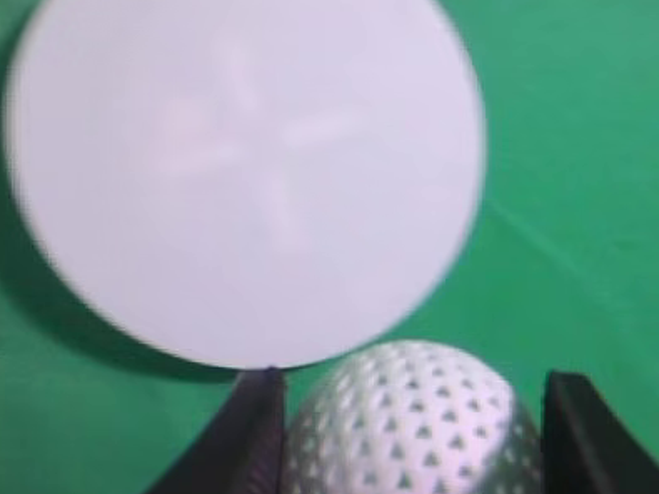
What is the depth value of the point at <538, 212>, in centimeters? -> Approximately 22.5 centimetres.
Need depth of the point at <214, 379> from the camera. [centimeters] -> Approximately 23.4 centimetres.
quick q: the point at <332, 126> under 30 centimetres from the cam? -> Yes.
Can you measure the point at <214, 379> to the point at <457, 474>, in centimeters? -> Approximately 14.0 centimetres.
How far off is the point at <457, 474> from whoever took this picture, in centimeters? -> Approximately 10.3 centimetres.
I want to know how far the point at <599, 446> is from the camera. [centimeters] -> Approximately 9.3 centimetres.
